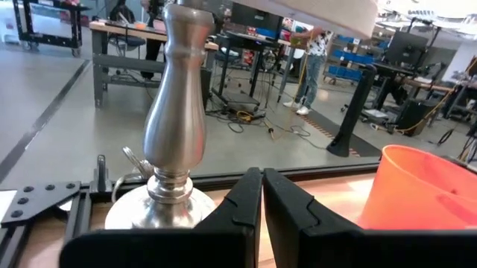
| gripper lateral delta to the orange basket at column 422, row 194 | Right 22.2 cm. |
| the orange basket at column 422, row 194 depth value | 30.5 cm. |
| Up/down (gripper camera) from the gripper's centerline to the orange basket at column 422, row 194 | Down. |
